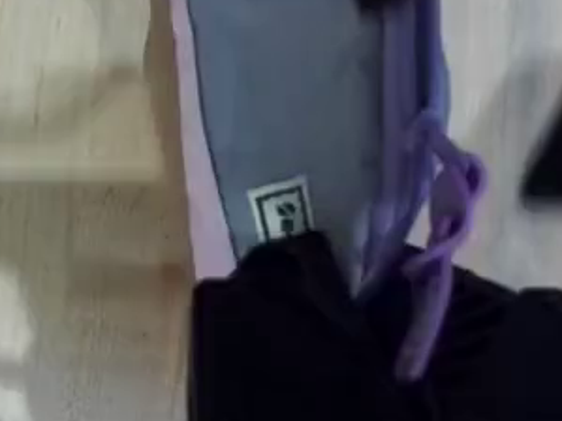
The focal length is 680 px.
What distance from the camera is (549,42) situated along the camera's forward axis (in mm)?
352

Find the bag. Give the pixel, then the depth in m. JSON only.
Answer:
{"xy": [284, 79], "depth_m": 0.199}

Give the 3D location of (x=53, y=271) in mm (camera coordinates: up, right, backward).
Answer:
(-23, -85, -248)

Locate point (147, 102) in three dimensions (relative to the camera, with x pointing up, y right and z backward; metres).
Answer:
(0.044, -0.054, -0.270)

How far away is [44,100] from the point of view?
0.835 feet

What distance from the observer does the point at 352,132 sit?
18.8 centimetres

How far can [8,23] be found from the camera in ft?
0.83

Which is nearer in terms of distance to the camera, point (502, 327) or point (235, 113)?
point (502, 327)

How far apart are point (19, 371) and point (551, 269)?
9.38 inches

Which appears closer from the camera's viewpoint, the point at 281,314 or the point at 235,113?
the point at 281,314

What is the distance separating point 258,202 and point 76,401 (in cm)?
11.0

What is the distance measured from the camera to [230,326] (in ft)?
0.48

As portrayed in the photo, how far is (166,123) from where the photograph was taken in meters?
0.27

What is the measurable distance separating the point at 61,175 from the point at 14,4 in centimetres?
7.0

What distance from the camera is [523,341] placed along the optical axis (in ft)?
0.51

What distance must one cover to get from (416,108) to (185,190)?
0.12m

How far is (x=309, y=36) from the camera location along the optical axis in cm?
19.6
